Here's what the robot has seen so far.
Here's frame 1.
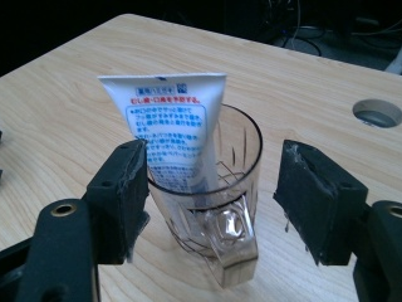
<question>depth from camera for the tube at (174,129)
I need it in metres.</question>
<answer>0.137 m</answer>
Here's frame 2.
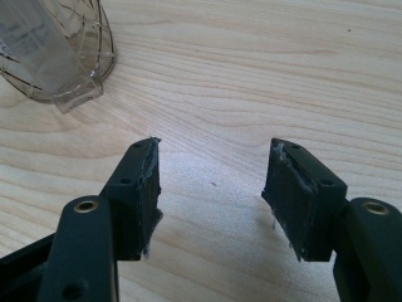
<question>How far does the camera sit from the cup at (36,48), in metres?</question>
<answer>0.129 m</answer>
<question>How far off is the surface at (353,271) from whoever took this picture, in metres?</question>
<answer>0.065 m</answer>
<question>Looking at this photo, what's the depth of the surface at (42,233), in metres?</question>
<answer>0.123 m</answer>
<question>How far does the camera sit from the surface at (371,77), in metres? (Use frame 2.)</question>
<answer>0.152 m</answer>
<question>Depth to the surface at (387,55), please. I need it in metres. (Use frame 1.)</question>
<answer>1.508 m</answer>
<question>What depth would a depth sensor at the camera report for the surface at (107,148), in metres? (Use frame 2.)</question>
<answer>0.144 m</answer>
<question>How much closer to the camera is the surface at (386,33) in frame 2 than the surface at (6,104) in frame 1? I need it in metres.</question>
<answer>0.247 m</answer>
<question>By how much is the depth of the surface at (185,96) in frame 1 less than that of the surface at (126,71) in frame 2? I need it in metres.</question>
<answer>0.047 m</answer>
